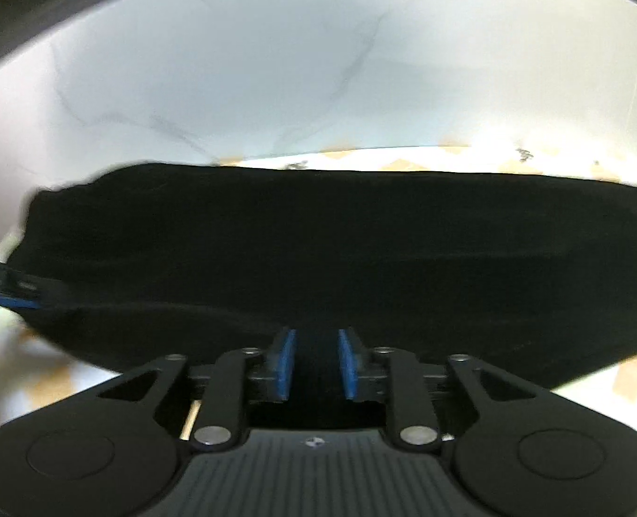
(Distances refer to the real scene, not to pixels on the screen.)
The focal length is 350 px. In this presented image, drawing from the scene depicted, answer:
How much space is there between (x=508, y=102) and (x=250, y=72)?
0.32m

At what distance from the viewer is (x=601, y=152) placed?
15.33 inches

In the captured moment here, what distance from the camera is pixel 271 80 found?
36.6cm

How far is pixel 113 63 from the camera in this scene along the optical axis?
332mm

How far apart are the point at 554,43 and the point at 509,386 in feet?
1.46

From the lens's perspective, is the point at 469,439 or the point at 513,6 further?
the point at 513,6

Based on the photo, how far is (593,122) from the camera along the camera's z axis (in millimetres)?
360

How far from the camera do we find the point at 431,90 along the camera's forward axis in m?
0.37

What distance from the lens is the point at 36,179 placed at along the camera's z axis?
44.6 cm

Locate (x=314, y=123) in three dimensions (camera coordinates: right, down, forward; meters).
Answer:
(-0.004, -0.166, 0.406)

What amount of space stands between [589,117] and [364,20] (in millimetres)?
347

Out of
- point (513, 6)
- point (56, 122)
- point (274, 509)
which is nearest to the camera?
point (274, 509)

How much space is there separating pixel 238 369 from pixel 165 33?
1.319 ft

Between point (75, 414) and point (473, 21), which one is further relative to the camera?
point (473, 21)

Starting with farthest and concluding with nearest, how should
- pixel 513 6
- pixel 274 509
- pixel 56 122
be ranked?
pixel 56 122 → pixel 513 6 → pixel 274 509

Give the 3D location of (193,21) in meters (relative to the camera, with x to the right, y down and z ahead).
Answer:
(-0.141, -0.267, 0.308)

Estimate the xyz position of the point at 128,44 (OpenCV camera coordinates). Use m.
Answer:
(-0.231, -0.260, 0.317)

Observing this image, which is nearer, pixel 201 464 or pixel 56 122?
pixel 201 464

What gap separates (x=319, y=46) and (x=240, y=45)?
90 millimetres

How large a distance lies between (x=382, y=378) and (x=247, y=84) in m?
0.38

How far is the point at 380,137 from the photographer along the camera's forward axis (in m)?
0.42

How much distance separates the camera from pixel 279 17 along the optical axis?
1.021 ft

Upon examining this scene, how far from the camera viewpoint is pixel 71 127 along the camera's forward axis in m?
0.39
